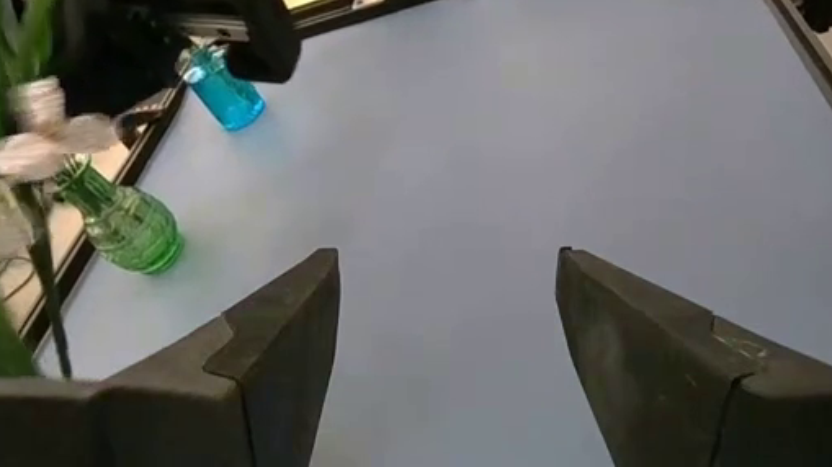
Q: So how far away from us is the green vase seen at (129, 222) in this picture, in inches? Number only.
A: 20
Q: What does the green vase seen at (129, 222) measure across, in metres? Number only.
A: 0.07
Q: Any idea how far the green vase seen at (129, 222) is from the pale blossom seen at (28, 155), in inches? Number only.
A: 13
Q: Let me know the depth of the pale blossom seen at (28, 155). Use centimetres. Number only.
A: 20
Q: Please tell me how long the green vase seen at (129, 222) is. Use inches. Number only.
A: 5
